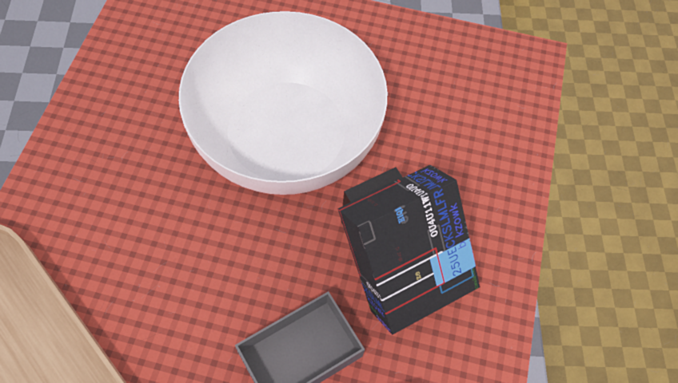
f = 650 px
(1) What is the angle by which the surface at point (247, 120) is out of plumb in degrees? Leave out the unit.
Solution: 90
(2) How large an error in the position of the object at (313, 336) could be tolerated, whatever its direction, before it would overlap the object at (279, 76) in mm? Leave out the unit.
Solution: 80
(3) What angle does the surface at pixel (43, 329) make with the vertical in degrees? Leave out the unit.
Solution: 90
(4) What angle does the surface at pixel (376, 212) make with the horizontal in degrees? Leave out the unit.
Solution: 39
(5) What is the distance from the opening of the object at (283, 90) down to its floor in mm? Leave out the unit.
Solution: 58
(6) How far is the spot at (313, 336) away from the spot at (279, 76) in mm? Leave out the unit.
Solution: 240
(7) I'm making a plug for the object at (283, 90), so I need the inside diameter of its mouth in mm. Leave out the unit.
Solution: 164
